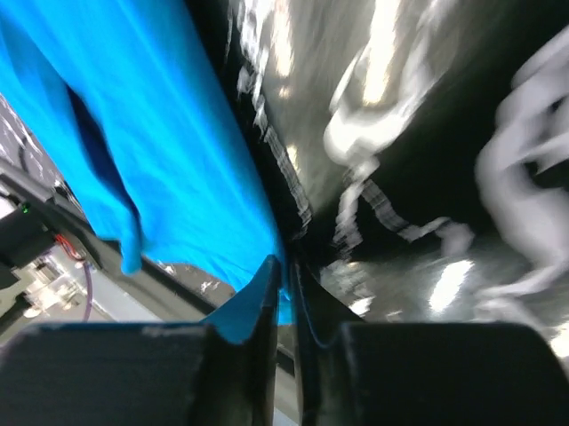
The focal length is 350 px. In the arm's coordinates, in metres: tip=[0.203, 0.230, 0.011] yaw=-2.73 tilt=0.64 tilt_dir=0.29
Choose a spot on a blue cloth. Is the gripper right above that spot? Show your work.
Blue cloth: pixel (171, 188)
Going straight down, the gripper lands at: (283, 262)
Error right in the image ≈ -0.062 m
Error up in the image ≈ 0.014 m
Image right, in the arm's axes = (cos(yaw), sin(yaw)) = (cos(-2.73), sin(-2.73)) = (-0.916, -0.400)
Image up, in the arm's axes = (-sin(yaw), cos(yaw)) = (0.400, -0.916)
Move = error right × image right + error up × image up = -0.062 × (-0.916, -0.400) + 0.014 × (0.400, -0.916) = (0.062, 0.012) m
Target = tip + move = (0.203, 0.230) + (0.062, 0.012) = (0.265, 0.242) m
Length of the move = √(0.062² + 0.012²) = 0.063 m
Lined up (within 0.02 m)? 0.063 ≥ 0.02, so no
